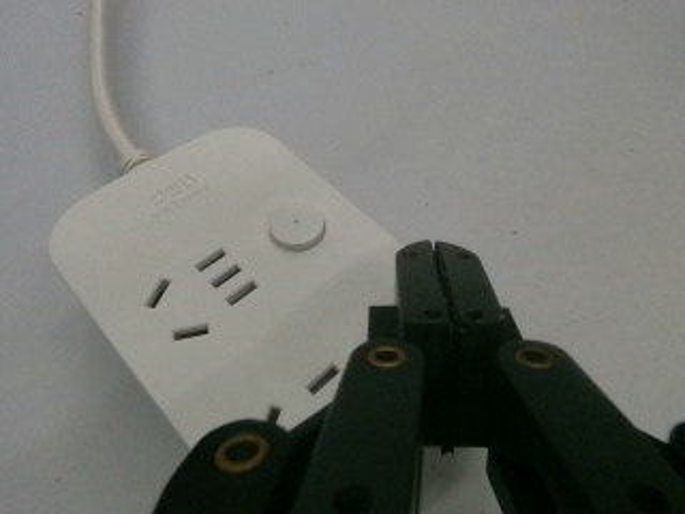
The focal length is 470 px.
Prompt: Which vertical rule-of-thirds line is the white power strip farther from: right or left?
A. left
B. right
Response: B

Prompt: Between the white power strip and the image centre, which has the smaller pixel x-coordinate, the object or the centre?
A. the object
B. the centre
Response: A

